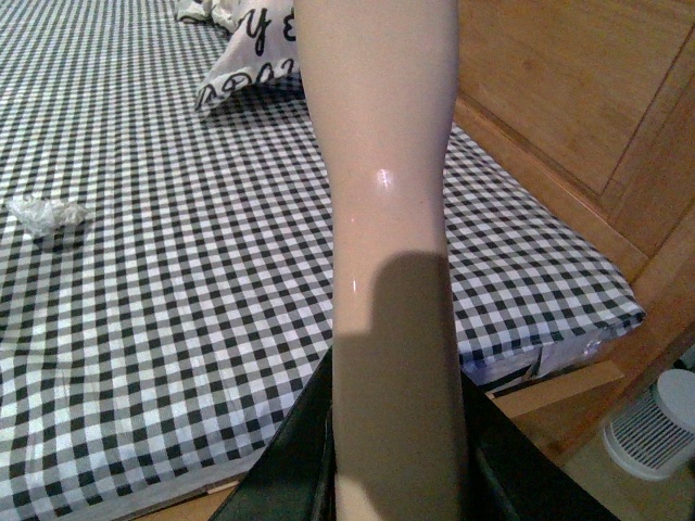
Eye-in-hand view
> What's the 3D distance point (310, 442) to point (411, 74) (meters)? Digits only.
0.072
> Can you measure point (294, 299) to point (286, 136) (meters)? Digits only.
0.335
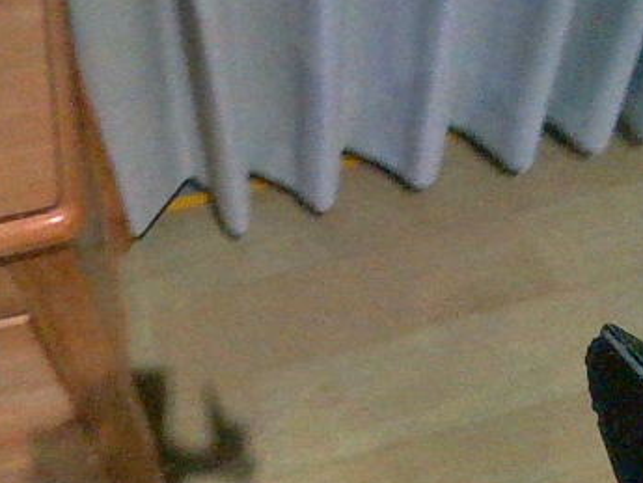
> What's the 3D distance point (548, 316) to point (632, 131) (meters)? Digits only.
0.408
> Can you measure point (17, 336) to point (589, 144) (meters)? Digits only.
0.972
